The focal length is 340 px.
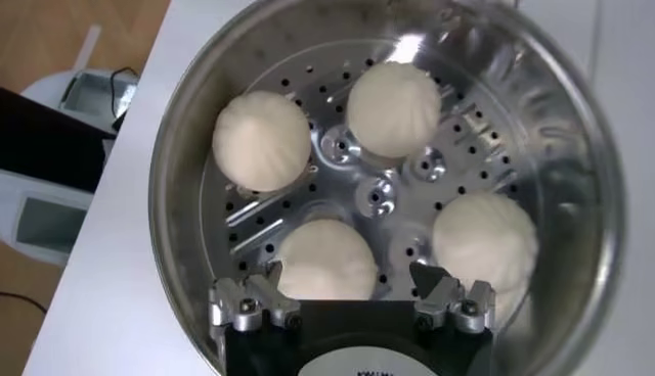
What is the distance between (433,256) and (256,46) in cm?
21.0

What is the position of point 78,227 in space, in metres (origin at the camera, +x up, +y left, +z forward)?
(-0.103, 0.691, 0.907)

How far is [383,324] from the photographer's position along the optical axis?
0.142 m

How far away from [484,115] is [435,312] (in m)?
0.203

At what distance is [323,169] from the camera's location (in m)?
0.277

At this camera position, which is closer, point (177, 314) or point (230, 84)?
point (177, 314)

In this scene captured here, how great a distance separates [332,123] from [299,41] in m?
0.073

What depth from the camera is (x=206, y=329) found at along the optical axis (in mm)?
193

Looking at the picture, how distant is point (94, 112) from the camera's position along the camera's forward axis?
1023mm

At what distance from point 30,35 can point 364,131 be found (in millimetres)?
1597

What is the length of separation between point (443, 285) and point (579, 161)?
13.9 centimetres

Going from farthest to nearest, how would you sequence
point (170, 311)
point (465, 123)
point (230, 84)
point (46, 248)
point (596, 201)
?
point (46, 248) → point (170, 311) → point (465, 123) → point (230, 84) → point (596, 201)

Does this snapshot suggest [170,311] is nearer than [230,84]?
No

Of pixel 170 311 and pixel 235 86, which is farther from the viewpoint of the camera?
pixel 170 311

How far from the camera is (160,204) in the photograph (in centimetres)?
19.7

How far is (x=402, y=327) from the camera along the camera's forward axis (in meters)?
0.141

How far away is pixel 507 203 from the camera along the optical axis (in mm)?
237

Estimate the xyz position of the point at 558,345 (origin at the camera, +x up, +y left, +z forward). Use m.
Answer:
(-0.091, -0.131, 0.192)

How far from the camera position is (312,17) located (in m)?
0.254

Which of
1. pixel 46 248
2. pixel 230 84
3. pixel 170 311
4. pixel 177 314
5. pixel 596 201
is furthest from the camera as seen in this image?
pixel 46 248

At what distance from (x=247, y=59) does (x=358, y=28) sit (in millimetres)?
100

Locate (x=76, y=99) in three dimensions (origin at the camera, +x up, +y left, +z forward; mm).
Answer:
(266, 754, 981)

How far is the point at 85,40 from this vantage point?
4.078 ft
